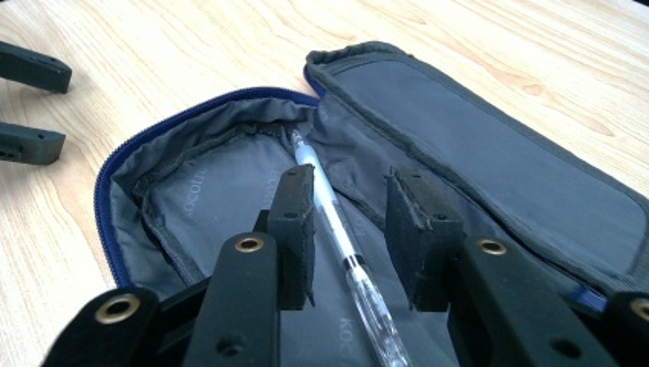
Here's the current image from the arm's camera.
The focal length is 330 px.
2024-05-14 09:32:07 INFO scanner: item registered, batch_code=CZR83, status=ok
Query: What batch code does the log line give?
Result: CZR83
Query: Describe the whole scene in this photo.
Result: A dark gripper reaches over a blue-grey fabric case on a light wood-grain surface. A pale, slender pen with a clear section lies inside the case, between the gripper's jaws. Two more dark prongs poke in from the left edge.
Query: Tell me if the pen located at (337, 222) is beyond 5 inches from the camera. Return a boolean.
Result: True
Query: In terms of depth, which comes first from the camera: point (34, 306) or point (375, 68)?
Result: Point (34, 306)
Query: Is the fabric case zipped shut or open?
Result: Open
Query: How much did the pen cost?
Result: The photo can't tell.
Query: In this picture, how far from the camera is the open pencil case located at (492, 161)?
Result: 6.9 inches
